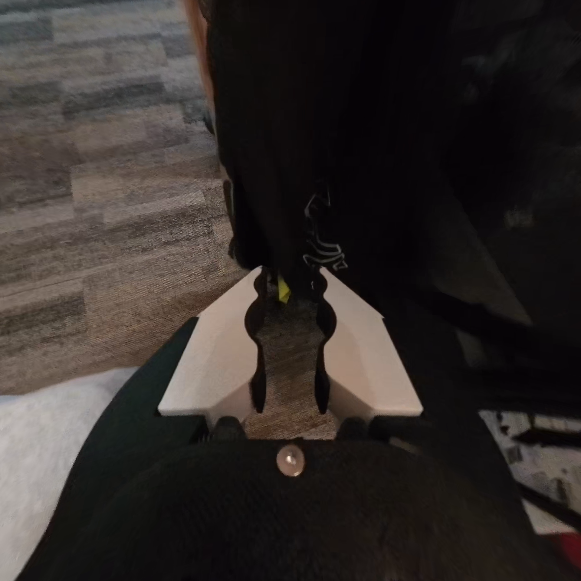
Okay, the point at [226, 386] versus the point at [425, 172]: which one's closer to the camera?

the point at [226, 386]

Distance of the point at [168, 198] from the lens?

101.5cm

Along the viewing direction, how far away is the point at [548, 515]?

48.2cm

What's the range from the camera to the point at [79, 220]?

96.0cm

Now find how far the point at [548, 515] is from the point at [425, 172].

71.8cm

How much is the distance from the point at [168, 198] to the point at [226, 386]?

114.1cm

